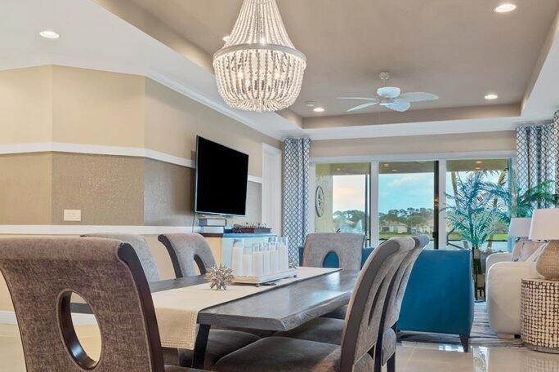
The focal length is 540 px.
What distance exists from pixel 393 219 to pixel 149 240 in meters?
4.76

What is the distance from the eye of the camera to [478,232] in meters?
8.02

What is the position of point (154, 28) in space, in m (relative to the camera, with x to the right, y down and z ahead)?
(-1.07, -1.33, 4.68)

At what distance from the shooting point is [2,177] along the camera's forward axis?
5.25 meters

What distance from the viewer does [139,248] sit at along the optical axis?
8.61ft

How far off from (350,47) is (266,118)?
7.93 ft

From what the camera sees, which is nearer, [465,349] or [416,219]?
[465,349]

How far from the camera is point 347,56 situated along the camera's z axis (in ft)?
18.6

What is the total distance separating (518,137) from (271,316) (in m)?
7.33

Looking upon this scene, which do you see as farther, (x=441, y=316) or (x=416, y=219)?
(x=416, y=219)

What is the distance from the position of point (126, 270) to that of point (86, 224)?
162 inches

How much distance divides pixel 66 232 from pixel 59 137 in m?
0.91

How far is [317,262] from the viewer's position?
155 inches

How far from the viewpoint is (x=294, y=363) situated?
1.95 meters

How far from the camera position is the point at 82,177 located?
5149mm

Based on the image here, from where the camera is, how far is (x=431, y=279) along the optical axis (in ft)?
14.4

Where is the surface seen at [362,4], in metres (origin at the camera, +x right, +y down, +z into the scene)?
(0.66, -1.43, 4.38)

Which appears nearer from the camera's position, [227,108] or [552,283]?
[552,283]

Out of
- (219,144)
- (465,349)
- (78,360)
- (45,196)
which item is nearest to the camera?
(78,360)

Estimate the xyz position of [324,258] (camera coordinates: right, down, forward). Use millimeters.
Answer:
(333, 545, 3971)

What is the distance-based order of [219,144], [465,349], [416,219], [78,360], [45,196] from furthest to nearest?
[416,219], [219,144], [45,196], [465,349], [78,360]

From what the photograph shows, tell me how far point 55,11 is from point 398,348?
3727 mm

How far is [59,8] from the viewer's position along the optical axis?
13.3ft
